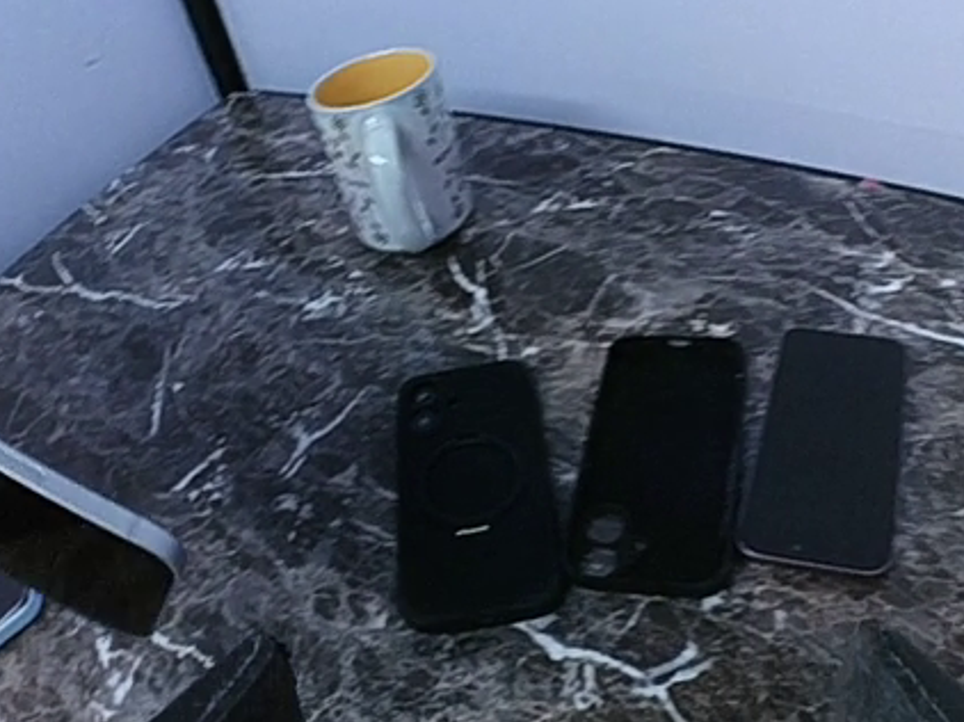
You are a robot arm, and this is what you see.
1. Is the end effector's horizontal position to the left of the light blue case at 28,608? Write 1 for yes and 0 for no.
0
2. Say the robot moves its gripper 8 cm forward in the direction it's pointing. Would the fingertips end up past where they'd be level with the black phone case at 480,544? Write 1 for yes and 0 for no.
0
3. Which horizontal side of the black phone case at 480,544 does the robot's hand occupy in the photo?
Right.
